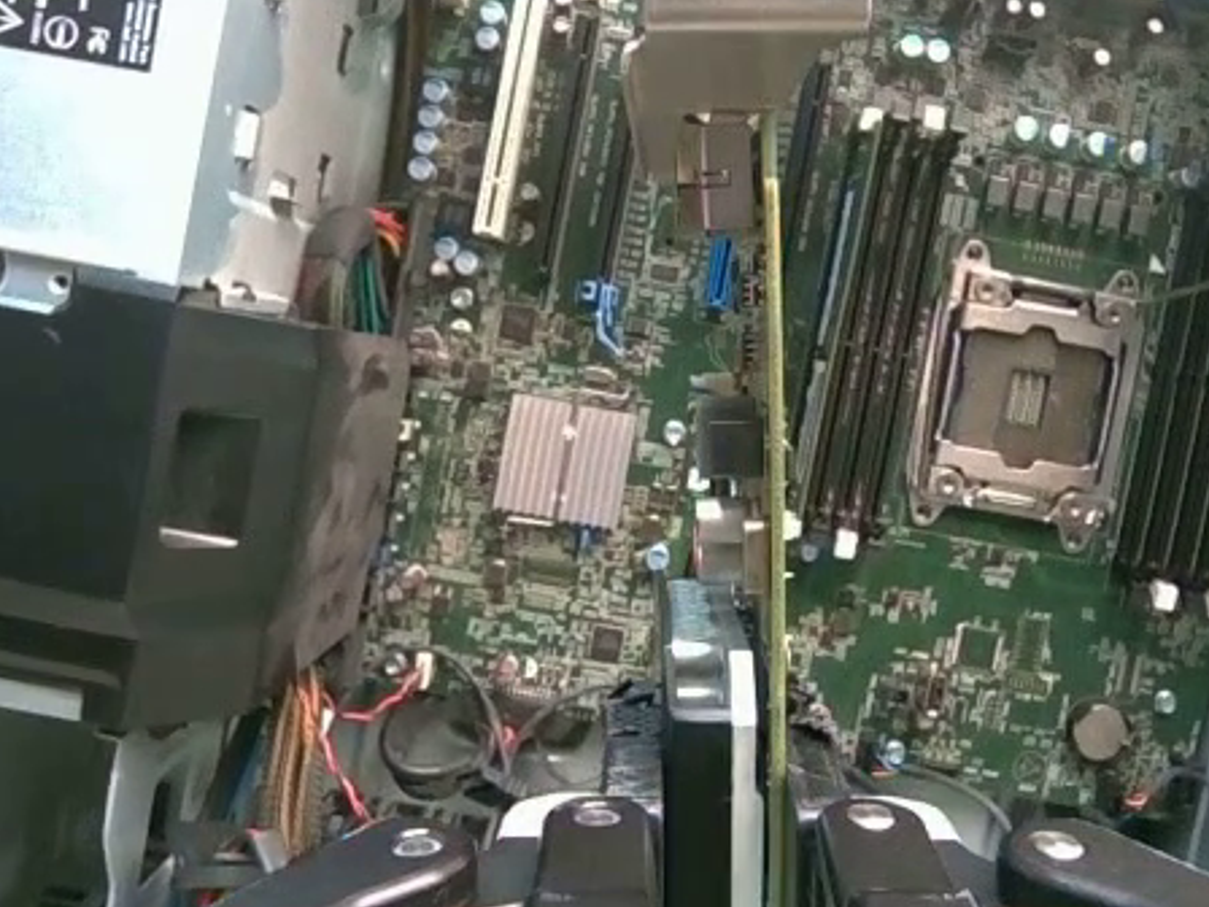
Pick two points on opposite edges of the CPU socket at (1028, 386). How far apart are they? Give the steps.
True size ≈ 8.3 cm
Opposite edges: (1005, 513), (1047, 282)
Size in the image = √((1047 − 1005)² + (513 − 282)²) = 235 px
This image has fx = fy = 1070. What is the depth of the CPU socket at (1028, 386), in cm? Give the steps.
Depth = focal length × true size / size in the image = 1070 × 8.3 / 235 = 37.8 cm
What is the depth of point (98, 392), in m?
0.228
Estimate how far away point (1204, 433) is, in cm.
38.1
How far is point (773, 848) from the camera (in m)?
0.126
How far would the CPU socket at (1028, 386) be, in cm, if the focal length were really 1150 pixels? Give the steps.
Depth = focal length × true size / size in the image = 1150 × 8.3 / 235 = 40.6 cm
